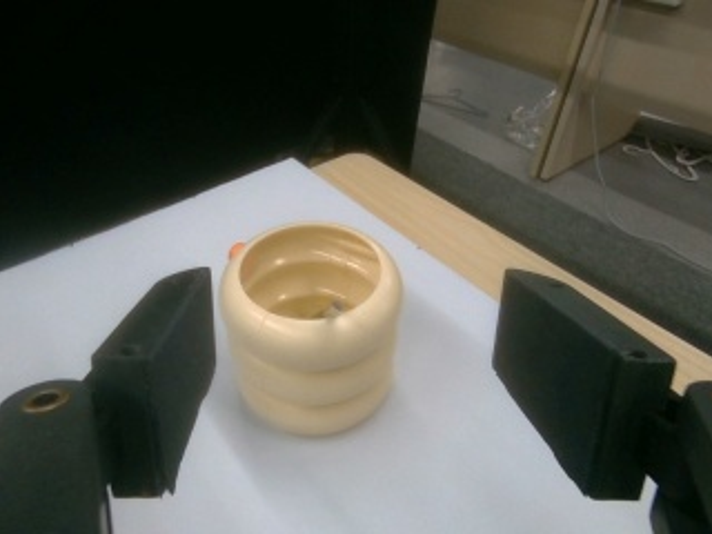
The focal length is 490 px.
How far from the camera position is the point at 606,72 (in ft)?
4.938

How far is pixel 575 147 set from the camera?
1.787 metres

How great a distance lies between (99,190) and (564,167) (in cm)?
157.4

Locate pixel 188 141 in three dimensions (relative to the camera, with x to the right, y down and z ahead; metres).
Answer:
(-0.369, -0.276, 1.029)

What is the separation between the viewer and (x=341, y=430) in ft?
0.962

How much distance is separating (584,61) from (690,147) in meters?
0.820

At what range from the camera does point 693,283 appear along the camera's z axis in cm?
145.0

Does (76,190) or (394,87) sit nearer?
(76,190)

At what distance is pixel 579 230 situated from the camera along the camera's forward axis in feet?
5.285

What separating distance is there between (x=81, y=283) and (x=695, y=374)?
479 millimetres

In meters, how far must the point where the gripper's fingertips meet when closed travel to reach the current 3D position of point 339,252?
0.193

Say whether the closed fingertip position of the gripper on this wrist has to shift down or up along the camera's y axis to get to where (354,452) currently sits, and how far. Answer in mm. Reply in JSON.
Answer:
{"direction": "down", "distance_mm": 105}

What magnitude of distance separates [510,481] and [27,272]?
1.316 ft

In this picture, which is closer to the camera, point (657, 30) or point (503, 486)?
point (503, 486)

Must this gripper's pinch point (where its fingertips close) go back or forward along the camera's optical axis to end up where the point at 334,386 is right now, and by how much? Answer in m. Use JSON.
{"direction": "forward", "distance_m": 0.149}

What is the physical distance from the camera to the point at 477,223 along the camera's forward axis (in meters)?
0.503

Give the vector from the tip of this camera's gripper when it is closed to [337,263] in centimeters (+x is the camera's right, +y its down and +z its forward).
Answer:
(-1.1, -0.9, 19.5)

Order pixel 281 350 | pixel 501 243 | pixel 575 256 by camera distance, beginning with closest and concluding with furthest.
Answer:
1. pixel 281 350
2. pixel 501 243
3. pixel 575 256

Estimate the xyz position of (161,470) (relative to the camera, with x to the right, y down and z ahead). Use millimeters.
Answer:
(-29, 30, 68)

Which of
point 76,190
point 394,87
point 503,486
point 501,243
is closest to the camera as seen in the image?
point 503,486

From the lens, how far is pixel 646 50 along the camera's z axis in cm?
139.3

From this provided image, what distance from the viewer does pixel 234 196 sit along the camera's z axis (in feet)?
1.592

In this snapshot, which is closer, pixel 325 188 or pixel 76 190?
pixel 325 188

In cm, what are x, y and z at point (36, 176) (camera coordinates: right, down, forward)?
(-60.1, -17.0, 85.4)

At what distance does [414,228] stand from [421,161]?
1477mm

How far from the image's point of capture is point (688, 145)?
2.003m

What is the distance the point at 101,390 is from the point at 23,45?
90.7 centimetres
